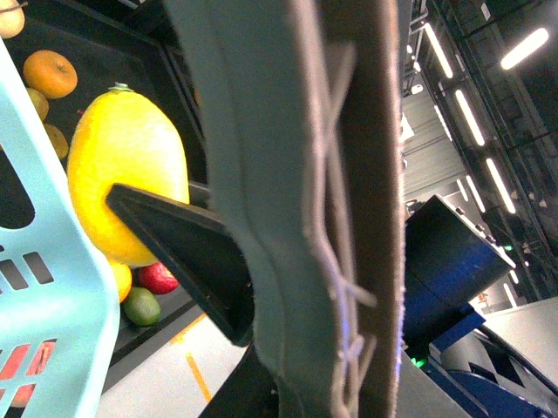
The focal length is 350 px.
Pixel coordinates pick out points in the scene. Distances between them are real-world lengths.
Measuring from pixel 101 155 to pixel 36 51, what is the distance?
723 mm

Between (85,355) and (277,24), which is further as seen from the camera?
(85,355)

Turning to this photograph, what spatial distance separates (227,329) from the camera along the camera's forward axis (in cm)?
13.1

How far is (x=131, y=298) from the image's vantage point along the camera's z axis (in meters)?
0.608

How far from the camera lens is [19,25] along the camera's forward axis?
1.972 feet

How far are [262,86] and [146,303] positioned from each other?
2.080ft

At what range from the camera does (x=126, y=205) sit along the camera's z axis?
14.0cm

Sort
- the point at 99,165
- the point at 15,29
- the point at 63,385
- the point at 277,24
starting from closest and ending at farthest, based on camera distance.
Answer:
the point at 277,24 → the point at 99,165 → the point at 63,385 → the point at 15,29

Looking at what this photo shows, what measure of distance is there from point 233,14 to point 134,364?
1.904ft

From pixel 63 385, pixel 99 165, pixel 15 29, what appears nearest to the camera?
pixel 99 165

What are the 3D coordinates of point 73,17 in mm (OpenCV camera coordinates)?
(-441, -421, 743)

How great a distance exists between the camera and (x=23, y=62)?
0.639 m

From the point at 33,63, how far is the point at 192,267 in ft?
2.176

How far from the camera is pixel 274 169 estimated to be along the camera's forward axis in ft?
0.187

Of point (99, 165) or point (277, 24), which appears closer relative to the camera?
point (277, 24)

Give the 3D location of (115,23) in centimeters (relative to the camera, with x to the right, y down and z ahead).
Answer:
(-39.1, -45.5, 82.8)

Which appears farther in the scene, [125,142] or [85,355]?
[85,355]

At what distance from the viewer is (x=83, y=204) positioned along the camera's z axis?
0.478ft

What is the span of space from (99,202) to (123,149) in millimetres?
24

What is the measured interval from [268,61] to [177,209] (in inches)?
3.65

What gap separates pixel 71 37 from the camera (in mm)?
766

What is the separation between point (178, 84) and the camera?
3.153 feet

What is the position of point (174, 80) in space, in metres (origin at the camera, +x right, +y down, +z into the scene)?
(-0.284, -0.365, 0.951)
